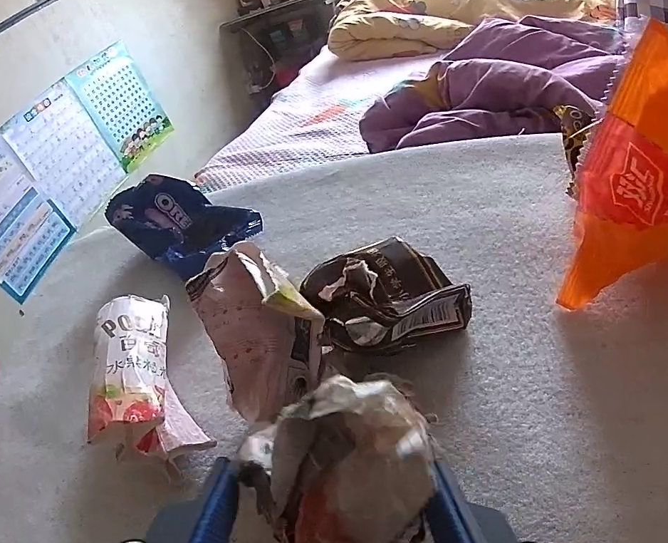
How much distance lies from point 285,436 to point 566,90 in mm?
623

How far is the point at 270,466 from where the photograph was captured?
94 mm

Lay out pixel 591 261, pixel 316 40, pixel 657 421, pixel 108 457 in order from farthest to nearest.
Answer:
pixel 316 40 > pixel 108 457 > pixel 591 261 > pixel 657 421

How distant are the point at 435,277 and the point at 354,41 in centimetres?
157.9

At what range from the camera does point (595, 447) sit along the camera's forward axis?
11.7cm

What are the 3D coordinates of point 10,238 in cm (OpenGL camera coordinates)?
(-116.5, 18.7, -128.2)

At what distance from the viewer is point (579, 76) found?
2.459ft

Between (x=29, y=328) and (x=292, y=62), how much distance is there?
8.773 ft

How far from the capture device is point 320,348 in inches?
5.31

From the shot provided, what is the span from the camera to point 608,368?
13.5 centimetres

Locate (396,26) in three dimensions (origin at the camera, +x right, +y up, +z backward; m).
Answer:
(0.222, 0.912, -1.415)

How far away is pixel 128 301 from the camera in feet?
0.636

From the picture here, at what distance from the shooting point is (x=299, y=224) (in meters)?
0.256

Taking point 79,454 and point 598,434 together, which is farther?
point 79,454

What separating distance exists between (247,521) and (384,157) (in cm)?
23.0

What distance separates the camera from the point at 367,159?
0.287m

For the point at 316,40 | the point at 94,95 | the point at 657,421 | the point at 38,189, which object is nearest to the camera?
the point at 657,421

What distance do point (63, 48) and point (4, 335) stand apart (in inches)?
46.86

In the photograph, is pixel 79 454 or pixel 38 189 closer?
pixel 79 454

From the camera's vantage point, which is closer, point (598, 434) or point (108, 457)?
point (598, 434)

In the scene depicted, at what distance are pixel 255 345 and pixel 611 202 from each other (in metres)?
0.134

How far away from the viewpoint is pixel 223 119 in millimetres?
2386

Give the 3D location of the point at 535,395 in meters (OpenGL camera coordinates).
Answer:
(0.072, -0.041, -0.138)
